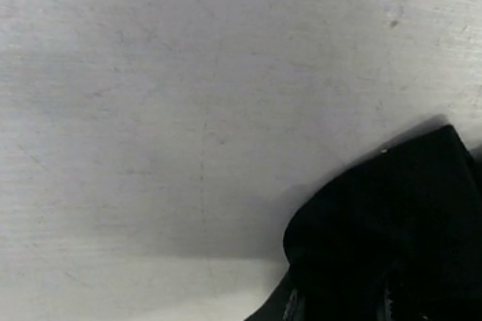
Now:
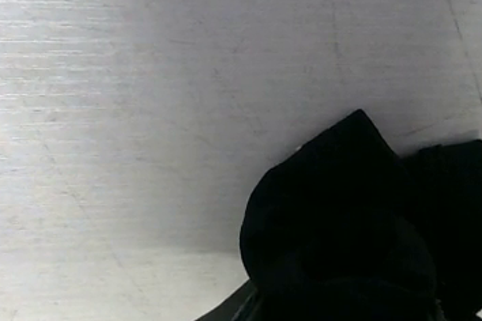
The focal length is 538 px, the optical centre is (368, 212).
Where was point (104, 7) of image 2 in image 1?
[318, 46]
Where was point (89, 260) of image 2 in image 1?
[183, 271]
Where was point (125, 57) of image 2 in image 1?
[313, 90]
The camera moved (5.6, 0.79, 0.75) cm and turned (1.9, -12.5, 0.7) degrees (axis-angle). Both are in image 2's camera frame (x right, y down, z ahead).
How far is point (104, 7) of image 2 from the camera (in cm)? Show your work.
Same point in image 1: (318, 46)
Lens distortion: small
Corrected for the turn = (318, 46) rotated by (-1.9, 12.5, -0.7) degrees = (434, 65)
Disparity in x = 434 − 104 = 330 px
Pixels from centre = 434 − 368 = 66 px
Depth = (focal length × move right − pixels from centre × move ahead) ÷ disparity = (538 × 5.6 − 66 × 0.75) ÷ 330 = (3012.8 − 49.5) ÷ 330 = 2963.3 ÷ 330 = 9.0 cm
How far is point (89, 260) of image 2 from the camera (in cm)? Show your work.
Same point in image 1: (183, 271)
Lens distortion: small
Corrected for the turn = (183, 271) rotated by (-1.9, 12.5, -0.7) degrees = (307, 287)
Disparity in x = 307 − 89 = 218 px
Pixels from centre = 307 − 368 = -61 px
Depth = (focal length × move right − pixels from centre × move ahead) ÷ disparity = (538 × 5.6 − (-61) × 0.75) ÷ 218 = (3012.8 − (-45.75)) ÷ 218 = 3058.55 ÷ 218 = 14.0 cm
